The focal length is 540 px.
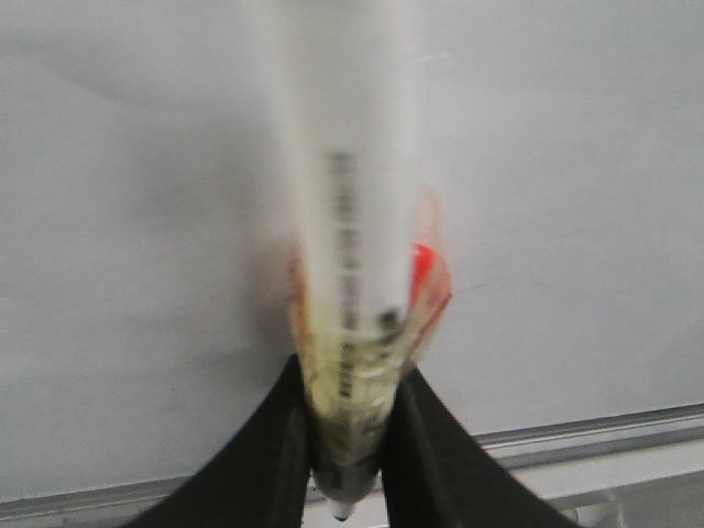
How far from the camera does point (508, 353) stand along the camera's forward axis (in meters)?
0.14

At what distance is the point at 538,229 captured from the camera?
0.363ft

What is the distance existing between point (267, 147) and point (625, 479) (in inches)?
8.74

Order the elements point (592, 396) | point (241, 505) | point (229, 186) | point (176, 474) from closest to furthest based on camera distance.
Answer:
point (241, 505) → point (229, 186) → point (176, 474) → point (592, 396)

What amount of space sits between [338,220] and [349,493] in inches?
2.40

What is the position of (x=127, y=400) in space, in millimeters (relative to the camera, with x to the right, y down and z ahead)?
(-50, 35, 122)

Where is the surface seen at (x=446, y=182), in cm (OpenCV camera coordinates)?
(1.7, -1.1, 9.7)

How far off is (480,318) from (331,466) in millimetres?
49

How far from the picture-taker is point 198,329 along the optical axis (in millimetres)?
110

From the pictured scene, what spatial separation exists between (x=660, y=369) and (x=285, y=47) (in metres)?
0.15

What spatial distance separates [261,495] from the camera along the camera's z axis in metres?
0.07

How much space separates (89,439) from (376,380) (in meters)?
0.08

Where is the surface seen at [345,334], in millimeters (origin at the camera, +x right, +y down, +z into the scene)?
(-1, 15, 87)

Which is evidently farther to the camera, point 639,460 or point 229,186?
point 639,460

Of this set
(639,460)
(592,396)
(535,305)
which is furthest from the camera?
(639,460)

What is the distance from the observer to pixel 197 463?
5.82 inches

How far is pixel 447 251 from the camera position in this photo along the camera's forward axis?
110 millimetres

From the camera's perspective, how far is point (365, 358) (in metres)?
0.09

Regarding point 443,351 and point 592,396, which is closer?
point 443,351

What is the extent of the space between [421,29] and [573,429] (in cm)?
15.6

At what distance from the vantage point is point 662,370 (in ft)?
0.55

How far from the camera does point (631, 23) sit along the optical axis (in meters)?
0.08
